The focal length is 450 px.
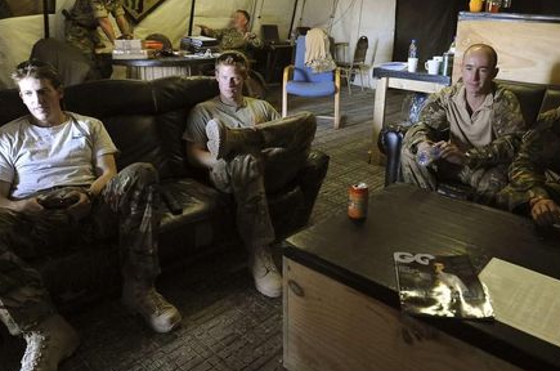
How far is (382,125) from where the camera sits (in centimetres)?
365

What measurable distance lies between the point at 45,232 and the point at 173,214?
1.55 feet

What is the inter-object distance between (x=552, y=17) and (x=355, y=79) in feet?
17.7

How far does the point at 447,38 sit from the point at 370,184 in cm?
431

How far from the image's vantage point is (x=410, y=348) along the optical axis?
3.82 feet

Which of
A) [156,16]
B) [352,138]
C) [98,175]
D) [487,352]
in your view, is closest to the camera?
[487,352]

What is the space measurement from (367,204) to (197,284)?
3.15 ft

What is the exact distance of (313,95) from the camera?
461cm

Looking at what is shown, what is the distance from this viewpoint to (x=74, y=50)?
4227mm

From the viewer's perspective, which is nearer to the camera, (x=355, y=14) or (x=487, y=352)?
(x=487, y=352)

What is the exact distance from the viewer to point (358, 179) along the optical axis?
135 inches

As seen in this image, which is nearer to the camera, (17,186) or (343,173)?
(17,186)

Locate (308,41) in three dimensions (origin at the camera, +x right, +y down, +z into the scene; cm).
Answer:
(32, -159, 492)

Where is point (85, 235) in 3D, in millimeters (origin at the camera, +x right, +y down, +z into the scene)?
(-746, 188, 1822)

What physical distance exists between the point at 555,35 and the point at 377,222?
169 centimetres

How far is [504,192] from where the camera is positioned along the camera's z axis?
73.7 inches

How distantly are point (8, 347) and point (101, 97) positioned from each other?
113 centimetres

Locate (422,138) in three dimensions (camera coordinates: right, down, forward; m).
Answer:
(0.74, -0.24, 2.26)

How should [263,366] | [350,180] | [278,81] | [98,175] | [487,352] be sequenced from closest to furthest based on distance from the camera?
[487,352]
[263,366]
[98,175]
[350,180]
[278,81]

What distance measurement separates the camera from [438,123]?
7.91 feet

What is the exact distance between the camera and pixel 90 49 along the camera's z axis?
4618 mm

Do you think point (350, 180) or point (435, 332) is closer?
point (435, 332)

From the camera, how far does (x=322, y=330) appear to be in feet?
4.57
